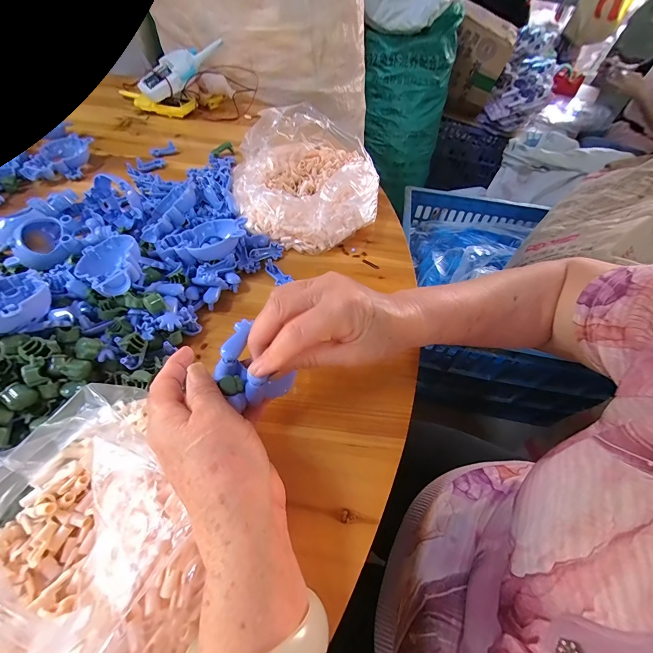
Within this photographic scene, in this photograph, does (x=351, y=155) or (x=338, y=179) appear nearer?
(x=338, y=179)

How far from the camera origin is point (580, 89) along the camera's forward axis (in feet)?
6.151

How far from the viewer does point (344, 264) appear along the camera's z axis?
376mm

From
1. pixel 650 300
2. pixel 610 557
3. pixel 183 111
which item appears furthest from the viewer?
pixel 183 111

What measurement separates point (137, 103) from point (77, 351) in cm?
59.5

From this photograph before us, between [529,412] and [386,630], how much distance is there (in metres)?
0.945

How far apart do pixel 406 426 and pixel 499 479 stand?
0.540 feet

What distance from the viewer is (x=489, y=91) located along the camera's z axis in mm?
1447

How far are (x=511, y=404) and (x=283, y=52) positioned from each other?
109.5cm

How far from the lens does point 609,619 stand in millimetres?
172

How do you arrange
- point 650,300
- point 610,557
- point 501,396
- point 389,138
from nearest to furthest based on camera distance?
point 610,557
point 650,300
point 501,396
point 389,138

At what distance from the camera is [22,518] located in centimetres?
20.2

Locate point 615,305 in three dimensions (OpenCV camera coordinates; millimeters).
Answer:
(224, -16, 244)

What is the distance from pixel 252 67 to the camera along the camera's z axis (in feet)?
2.125

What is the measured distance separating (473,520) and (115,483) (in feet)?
0.983

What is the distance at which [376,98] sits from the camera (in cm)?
128.7

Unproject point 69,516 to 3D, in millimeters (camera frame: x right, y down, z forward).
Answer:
(-169, 125, 208)

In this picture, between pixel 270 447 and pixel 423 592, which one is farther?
pixel 423 592

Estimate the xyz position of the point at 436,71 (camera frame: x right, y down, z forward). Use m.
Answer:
(0.444, -1.029, 1.269)

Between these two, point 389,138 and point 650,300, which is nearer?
point 650,300

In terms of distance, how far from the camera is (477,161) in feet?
5.259

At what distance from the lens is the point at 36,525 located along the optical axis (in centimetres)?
20.3

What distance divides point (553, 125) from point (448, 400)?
4.574 ft
